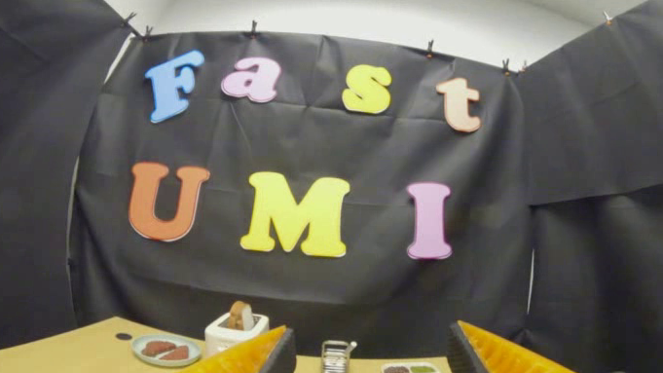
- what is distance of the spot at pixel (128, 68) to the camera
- About 1301 millimetres
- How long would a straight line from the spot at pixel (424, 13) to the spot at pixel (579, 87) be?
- About 1067 millimetres
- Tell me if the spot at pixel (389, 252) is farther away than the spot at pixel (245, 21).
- No
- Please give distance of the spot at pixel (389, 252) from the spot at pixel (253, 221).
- About 465 millimetres
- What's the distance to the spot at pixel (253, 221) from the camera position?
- About 1045 millimetres
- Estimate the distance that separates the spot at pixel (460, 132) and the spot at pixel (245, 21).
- About 1300 millimetres
